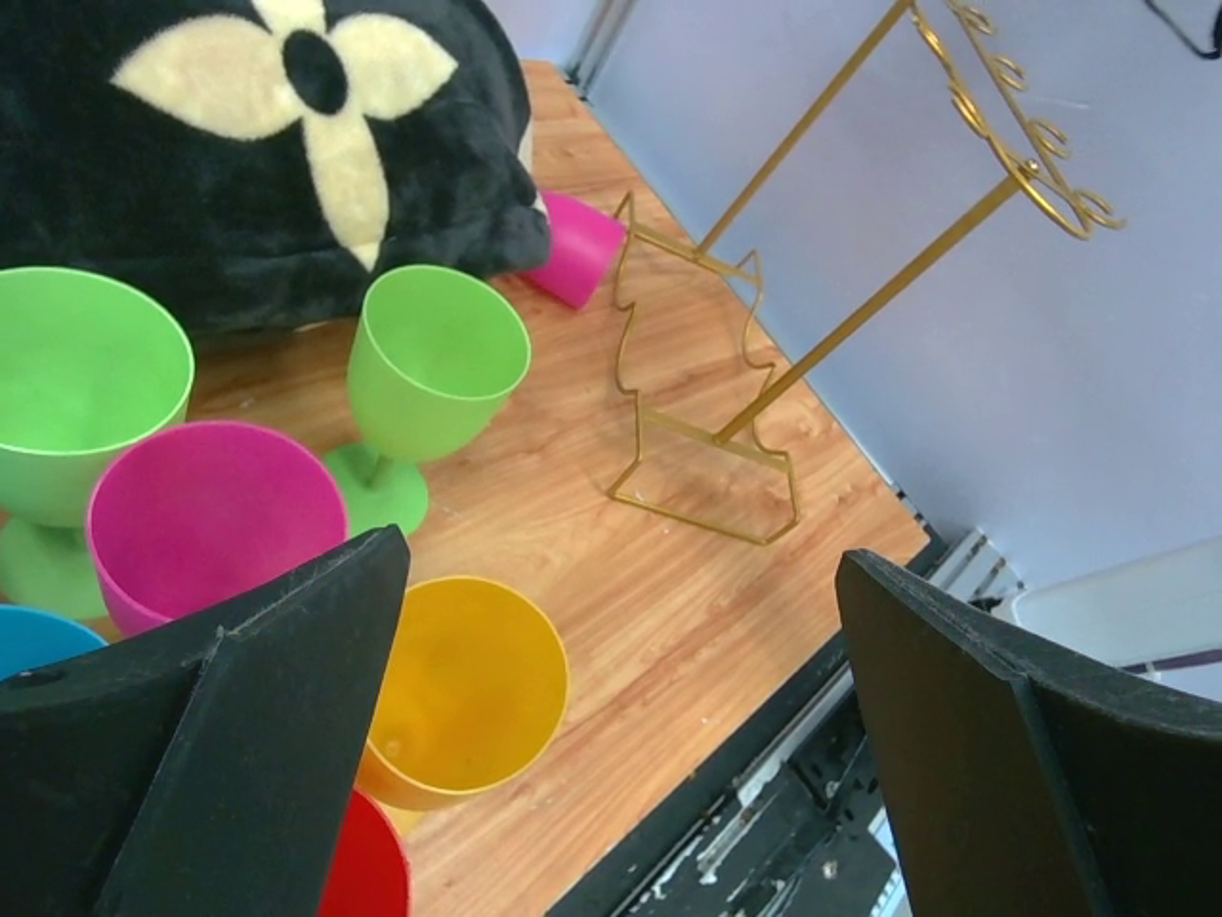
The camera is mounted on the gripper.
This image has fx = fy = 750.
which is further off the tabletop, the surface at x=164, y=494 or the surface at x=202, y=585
the surface at x=164, y=494
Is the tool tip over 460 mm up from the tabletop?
no
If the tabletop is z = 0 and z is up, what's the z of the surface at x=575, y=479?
0 mm
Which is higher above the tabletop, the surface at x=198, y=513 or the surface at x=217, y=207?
the surface at x=217, y=207
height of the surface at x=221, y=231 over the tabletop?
147 mm
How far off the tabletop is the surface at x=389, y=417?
130 mm
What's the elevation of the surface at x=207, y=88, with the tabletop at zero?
198 mm
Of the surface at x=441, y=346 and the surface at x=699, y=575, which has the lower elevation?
the surface at x=699, y=575
